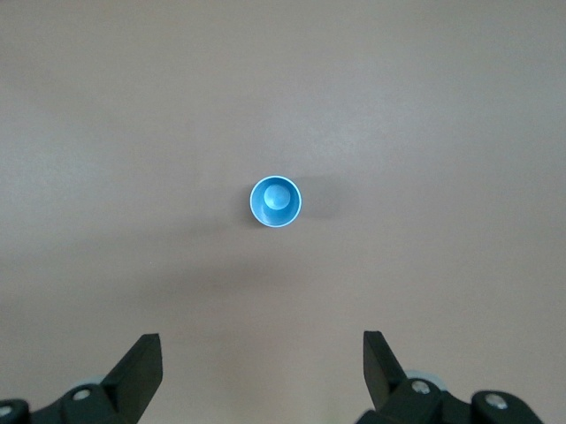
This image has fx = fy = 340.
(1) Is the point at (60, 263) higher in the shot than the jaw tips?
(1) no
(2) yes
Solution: (2) yes
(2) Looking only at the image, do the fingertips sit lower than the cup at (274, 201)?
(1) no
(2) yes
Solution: (2) yes
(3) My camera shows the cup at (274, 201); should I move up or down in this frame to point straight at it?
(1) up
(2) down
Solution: (1) up
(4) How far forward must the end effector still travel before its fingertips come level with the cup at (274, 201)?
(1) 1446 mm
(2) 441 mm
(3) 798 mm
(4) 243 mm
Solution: (2) 441 mm
